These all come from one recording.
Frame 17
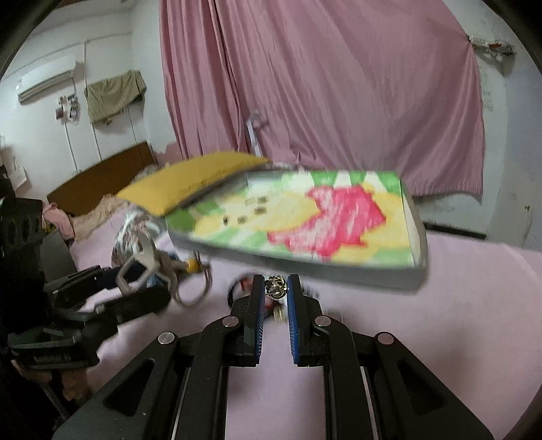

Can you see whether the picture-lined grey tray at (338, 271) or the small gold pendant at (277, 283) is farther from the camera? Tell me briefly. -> The picture-lined grey tray lies farther out.
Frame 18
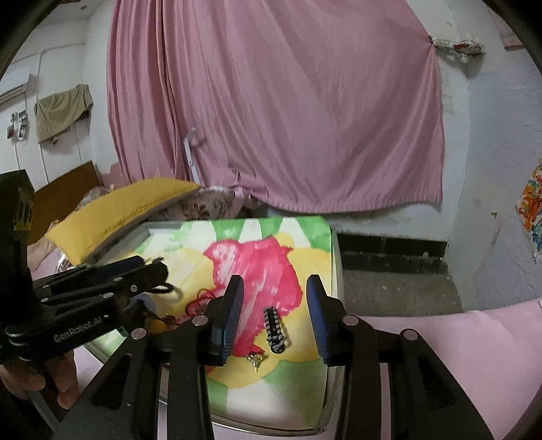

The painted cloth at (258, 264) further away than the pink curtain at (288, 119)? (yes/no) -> no
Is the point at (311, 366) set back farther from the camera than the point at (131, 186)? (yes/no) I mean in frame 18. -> no
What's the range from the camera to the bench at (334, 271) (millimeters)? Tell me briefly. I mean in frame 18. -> Depth: 220 mm.
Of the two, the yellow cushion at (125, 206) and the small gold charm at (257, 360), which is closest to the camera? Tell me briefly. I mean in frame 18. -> The closer one is the small gold charm.
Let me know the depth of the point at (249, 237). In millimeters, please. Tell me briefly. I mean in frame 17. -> It's 294 mm away.
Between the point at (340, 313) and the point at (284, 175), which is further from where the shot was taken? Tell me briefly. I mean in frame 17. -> The point at (284, 175).
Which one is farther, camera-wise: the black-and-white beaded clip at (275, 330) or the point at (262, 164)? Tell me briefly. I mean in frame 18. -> My answer is the point at (262, 164).
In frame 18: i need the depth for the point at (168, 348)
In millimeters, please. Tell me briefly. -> Roughly 58 mm from the viewpoint.
